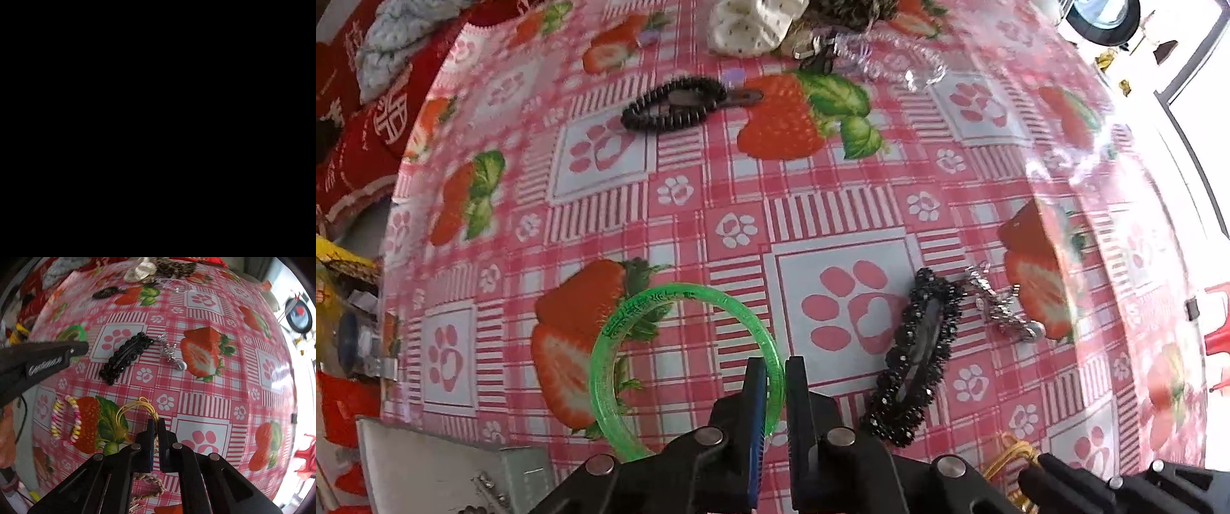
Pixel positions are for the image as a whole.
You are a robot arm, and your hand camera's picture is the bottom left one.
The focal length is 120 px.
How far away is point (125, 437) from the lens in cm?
12.8

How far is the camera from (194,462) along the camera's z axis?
0.200ft

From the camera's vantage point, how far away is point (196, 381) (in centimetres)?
13.5

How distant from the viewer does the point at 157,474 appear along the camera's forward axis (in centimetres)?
11.6

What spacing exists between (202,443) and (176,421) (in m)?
0.040

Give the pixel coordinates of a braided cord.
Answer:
(154, 484)

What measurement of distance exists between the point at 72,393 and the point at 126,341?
10.4 centimetres

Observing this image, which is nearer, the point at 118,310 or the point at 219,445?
the point at 219,445

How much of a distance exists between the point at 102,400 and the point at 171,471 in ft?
0.367

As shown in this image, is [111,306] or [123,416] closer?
[123,416]

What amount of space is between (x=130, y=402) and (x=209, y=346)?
12.5cm

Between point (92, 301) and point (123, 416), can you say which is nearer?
point (123, 416)

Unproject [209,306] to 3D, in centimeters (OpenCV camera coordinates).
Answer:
(9.9, -15.5, 16.1)

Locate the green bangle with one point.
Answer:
(79, 331)

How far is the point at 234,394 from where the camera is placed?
0.423ft

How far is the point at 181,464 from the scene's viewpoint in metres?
0.064

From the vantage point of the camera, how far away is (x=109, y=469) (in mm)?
62

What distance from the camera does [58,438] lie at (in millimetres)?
126

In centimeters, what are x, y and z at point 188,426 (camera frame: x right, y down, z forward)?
(3.7, 3.7, 12.6)
